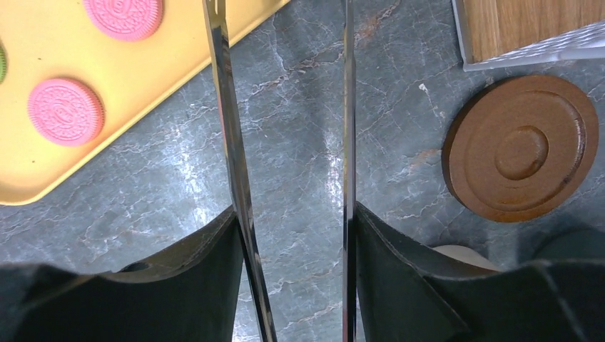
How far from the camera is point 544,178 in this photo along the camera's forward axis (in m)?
0.229

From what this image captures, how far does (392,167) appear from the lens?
231 mm

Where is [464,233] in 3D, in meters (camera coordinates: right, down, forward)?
(0.133, 0.050, 0.249)

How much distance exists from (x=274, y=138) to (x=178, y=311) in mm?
164

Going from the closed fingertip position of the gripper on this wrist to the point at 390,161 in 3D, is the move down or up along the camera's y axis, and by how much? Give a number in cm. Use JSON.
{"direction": "up", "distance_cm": 2.5}

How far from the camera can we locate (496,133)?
0.218 metres

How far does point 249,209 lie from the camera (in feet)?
0.765

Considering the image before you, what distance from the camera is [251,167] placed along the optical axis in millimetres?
226

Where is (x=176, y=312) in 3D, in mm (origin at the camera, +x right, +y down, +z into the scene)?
(-27, 30, 65)

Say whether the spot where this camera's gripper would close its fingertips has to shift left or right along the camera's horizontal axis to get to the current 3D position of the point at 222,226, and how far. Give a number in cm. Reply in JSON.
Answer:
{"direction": "left", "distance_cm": 2.6}

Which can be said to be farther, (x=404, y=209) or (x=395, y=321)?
(x=404, y=209)

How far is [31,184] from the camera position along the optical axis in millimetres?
216

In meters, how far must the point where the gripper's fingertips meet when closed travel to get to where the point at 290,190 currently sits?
0.083

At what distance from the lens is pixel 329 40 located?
204 millimetres

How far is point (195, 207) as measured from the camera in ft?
0.760

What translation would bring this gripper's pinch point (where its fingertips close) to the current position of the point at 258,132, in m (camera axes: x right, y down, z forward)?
(-0.028, -0.046, 0.069)

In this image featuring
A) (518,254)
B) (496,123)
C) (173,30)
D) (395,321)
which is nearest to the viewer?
(395,321)

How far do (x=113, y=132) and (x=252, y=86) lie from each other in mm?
101

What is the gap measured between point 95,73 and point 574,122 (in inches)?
13.06

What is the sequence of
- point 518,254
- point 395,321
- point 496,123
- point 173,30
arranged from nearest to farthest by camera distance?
point 395,321 < point 173,30 < point 496,123 < point 518,254

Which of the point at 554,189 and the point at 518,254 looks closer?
the point at 554,189

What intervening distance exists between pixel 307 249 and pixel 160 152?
0.132m

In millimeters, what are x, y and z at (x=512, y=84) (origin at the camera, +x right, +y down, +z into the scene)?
(143, -59, 207)

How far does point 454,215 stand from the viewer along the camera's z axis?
0.801 ft

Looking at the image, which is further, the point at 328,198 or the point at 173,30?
the point at 328,198

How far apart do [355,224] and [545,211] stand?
0.196 metres

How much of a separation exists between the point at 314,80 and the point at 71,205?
0.659 ft
